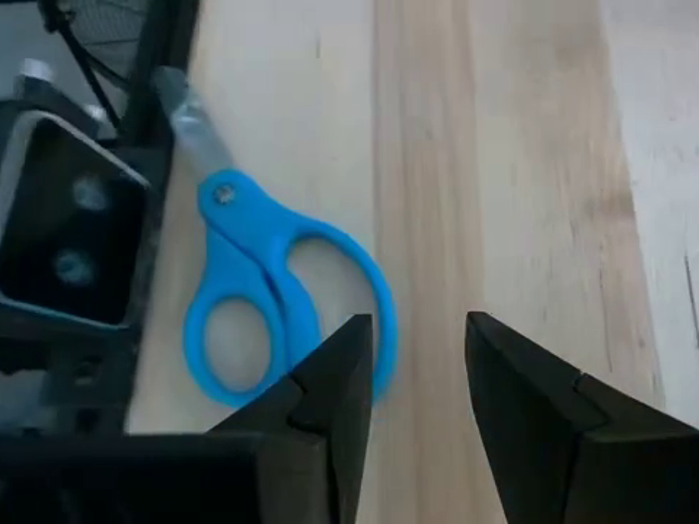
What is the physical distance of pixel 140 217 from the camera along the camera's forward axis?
0.141m

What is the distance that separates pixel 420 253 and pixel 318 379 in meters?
0.071

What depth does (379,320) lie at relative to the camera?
13.0 cm

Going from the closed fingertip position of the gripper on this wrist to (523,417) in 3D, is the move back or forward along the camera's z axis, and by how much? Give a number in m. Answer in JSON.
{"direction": "back", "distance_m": 0.032}

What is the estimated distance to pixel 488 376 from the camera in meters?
0.093

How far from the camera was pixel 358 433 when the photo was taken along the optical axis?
8.1 cm

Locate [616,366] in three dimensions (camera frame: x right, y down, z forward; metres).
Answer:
(0.070, 0.027, 0.119)

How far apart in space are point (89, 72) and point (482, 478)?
182mm

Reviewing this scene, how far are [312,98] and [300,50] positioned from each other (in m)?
0.021

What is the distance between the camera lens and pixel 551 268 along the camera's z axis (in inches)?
5.10

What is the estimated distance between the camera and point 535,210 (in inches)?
5.32

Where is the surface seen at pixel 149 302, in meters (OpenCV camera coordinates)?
(-0.058, 0.012, 0.143)

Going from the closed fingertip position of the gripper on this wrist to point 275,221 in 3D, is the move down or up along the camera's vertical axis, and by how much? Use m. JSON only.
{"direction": "up", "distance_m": 0.029}

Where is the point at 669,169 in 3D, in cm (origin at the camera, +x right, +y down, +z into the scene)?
(9.5, -2.7, 13.2)

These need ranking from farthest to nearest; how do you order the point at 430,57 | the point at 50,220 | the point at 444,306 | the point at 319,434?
the point at 430,57
the point at 444,306
the point at 50,220
the point at 319,434

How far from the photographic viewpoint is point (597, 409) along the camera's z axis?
62 mm

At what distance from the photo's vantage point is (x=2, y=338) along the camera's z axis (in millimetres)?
115

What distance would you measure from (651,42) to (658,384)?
4.29 inches

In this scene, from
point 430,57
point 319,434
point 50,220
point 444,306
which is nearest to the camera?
point 319,434

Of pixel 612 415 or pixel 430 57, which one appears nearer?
pixel 612 415

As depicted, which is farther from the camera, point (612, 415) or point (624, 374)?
point (624, 374)

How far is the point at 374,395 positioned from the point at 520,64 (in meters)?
0.114

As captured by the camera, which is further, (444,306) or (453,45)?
(453,45)

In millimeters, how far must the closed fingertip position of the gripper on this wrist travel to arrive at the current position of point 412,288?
27

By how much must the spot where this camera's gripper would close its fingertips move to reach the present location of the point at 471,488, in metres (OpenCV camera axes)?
(0.012, 0.040, 0.009)

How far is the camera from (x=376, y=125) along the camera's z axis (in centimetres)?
15.1

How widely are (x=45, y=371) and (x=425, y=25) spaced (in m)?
0.159
